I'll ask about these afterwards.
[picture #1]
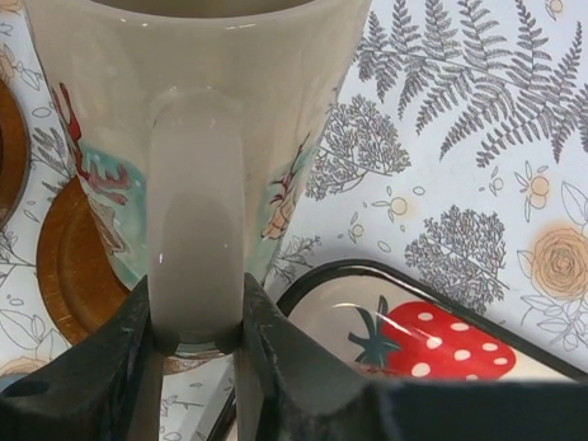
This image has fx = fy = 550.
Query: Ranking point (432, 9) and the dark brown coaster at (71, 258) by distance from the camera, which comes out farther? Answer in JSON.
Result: {"estimate": "point (432, 9)"}
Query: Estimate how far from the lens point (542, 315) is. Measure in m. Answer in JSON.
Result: {"estimate_m": 0.320}
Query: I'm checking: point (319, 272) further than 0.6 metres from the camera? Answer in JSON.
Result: {"estimate": false}
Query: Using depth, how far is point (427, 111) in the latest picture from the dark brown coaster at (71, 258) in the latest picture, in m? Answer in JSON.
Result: {"estimate_m": 0.198}
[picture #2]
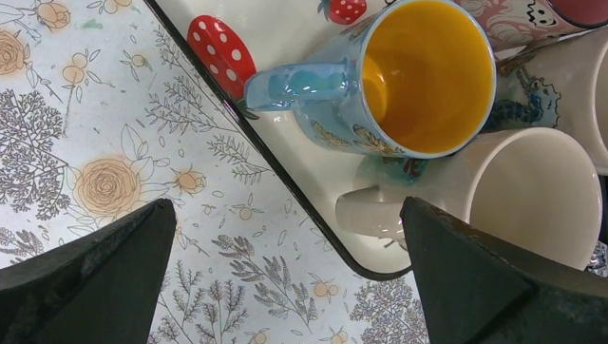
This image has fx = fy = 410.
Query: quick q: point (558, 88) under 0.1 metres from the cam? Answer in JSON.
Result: {"estimate": false}
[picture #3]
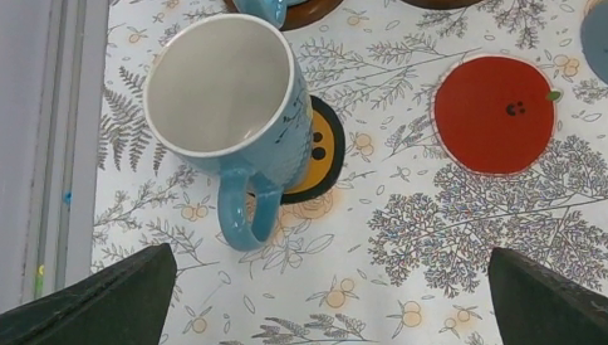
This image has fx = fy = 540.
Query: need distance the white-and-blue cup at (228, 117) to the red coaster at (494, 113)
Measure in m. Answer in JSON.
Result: {"estimate_m": 0.173}
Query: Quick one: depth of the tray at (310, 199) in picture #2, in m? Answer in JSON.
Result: {"estimate_m": 0.320}
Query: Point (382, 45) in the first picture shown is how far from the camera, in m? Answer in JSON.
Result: {"estimate_m": 0.299}
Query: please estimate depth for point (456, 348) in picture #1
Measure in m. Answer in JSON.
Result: {"estimate_m": 0.298}
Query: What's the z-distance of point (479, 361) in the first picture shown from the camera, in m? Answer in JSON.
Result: {"estimate_m": 0.302}
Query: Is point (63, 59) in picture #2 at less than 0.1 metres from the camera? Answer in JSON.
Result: {"estimate": false}
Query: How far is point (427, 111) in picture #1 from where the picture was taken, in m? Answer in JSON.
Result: {"estimate_m": 0.305}
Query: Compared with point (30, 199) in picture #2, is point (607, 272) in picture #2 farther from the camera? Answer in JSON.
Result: {"estimate": true}
